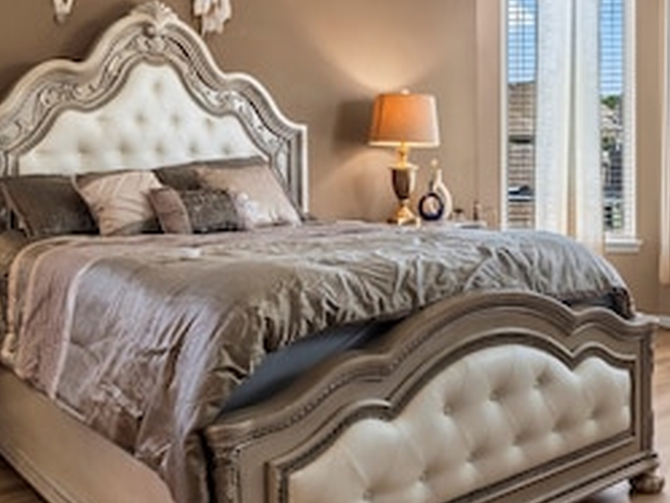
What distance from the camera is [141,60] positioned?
155 inches

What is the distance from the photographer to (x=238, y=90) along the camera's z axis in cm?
428

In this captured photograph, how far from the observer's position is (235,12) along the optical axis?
14.3 feet

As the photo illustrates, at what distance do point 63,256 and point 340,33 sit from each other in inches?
98.9

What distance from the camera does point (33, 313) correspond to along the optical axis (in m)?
2.84

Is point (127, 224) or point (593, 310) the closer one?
point (593, 310)

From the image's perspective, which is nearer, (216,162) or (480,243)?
(480,243)

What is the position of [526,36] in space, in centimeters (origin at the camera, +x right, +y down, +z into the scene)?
(128, -145, 538)

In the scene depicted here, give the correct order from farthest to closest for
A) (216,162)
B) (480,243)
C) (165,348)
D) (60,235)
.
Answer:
(216,162) > (60,235) > (480,243) > (165,348)

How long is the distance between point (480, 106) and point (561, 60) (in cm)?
62

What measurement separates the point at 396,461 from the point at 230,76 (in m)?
2.61

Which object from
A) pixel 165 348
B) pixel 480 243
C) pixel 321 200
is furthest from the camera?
pixel 321 200

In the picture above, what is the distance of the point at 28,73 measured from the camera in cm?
368

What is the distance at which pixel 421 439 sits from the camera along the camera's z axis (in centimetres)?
220

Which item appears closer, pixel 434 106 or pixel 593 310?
pixel 593 310

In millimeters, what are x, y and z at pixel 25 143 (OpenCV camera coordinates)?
(-1293, -472, 3655)

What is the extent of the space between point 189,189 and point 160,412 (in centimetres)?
177

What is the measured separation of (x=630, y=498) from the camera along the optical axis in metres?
2.82

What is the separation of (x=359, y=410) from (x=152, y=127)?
2.33 meters

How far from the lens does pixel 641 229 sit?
213 inches

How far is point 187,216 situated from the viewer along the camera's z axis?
3.37 m

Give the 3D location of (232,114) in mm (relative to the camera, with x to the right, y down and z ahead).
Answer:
(-508, -707, 4252)

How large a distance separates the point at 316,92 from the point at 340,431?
9.77 ft
